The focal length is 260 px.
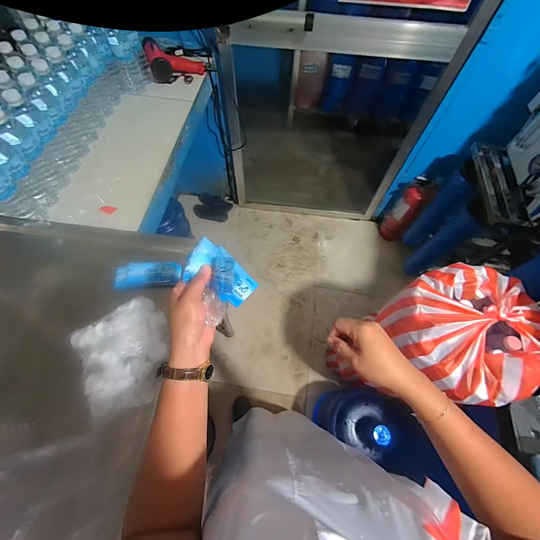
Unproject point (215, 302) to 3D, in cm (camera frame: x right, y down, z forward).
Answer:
(-7.5, 4.5, 35.2)

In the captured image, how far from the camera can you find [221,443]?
1.14 m

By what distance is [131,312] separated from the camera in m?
0.49

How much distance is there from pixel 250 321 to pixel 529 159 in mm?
1338

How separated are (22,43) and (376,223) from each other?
1.73 metres

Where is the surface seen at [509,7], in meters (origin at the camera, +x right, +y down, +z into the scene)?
(0.743, -0.813, 0.794)

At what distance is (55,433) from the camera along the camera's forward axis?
47.3 cm

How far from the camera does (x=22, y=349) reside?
1.726ft

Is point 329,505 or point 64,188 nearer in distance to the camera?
point 329,505

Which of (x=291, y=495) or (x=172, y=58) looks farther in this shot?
(x=172, y=58)

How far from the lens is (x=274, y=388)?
127.2 centimetres

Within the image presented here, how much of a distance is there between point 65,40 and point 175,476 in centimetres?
105.9

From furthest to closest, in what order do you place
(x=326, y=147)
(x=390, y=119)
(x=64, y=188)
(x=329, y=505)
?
(x=326, y=147) > (x=390, y=119) > (x=64, y=188) > (x=329, y=505)

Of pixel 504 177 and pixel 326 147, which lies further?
pixel 326 147

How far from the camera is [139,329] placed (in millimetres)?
465

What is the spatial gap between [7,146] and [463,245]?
1.79 metres

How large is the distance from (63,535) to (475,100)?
5.455 ft

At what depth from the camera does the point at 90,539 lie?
1.277 feet

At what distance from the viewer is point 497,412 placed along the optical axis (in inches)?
22.12

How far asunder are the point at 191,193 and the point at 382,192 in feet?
4.11

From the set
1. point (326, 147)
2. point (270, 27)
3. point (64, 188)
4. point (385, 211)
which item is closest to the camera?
point (64, 188)

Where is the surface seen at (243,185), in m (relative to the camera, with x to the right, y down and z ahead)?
(-0.164, -0.518, 1.566)

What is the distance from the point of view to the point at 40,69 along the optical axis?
0.64m
